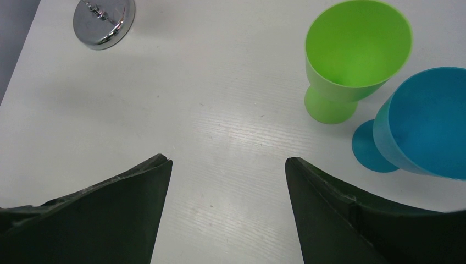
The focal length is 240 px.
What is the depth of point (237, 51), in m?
0.415
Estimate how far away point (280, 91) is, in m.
0.382
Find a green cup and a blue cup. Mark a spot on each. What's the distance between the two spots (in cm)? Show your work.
Green cup: pixel (360, 34), depth ~ 23.0 cm
Blue cup: pixel (411, 140), depth ~ 26.4 cm
Offset across the image ~ 13.0 cm
Depth offset = 26.4 - 23.0 = 3.4 cm
Straight-line distance = sqrt(offset across the image**2 + depth offset**2) = sqrt(13.0**2 + 3.4**2) = 13.4 cm
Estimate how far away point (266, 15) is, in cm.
41.3
